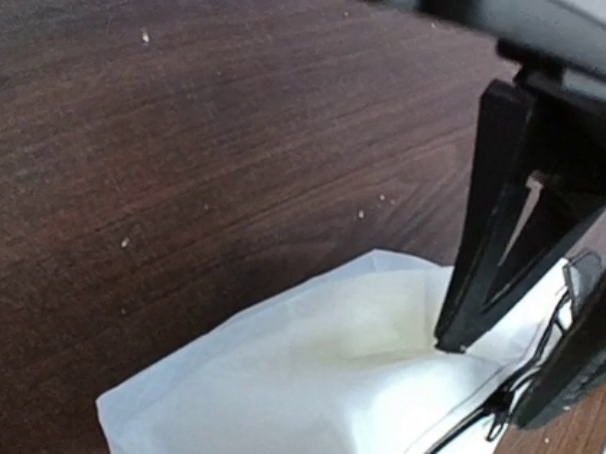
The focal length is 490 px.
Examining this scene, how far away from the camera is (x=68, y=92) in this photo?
202mm

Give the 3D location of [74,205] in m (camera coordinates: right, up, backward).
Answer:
(-0.095, 0.010, -0.188)

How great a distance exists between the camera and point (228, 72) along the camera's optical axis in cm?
25.5

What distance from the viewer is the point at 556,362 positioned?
0.103 m

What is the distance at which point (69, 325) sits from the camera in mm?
170

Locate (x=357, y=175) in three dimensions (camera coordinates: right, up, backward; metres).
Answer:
(0.031, 0.030, -0.277)

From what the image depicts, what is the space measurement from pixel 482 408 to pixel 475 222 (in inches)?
2.05

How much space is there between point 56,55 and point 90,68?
1.8 cm

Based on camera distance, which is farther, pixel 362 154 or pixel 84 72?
pixel 362 154

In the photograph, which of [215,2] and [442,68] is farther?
[442,68]

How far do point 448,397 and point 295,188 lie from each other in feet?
0.506

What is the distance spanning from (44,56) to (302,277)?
165 mm

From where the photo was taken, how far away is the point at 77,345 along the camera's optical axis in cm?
16.9

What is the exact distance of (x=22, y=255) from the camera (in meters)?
0.169

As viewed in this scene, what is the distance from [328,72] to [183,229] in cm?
14.8

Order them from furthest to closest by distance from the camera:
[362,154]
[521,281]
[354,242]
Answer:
1. [362,154]
2. [354,242]
3. [521,281]

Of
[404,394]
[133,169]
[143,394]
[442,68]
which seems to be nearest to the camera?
[404,394]

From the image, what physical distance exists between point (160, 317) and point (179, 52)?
5.48 inches

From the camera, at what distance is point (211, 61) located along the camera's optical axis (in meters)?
0.252

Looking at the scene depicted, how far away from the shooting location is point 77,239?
18.3cm

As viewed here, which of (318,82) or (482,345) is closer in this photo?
(482,345)

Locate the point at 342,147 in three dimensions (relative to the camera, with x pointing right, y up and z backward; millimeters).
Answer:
(23, 46, -279)

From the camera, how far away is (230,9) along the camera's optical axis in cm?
27.4
